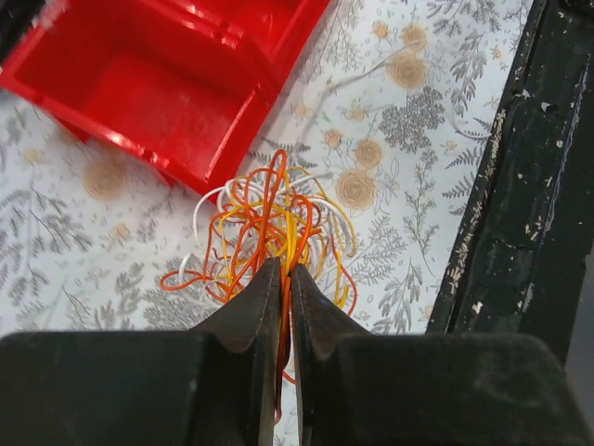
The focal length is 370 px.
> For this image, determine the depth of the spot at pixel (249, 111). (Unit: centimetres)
Around 31.8 cm.
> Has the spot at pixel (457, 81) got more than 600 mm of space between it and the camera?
No.
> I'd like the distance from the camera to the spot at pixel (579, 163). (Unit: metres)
Around 0.395 m.
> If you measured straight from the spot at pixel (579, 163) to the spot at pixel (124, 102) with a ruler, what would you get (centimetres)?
Around 48.2 cm.
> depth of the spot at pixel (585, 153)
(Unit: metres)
Around 0.398 m.
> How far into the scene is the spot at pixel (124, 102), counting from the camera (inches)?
Around 13.6 in.
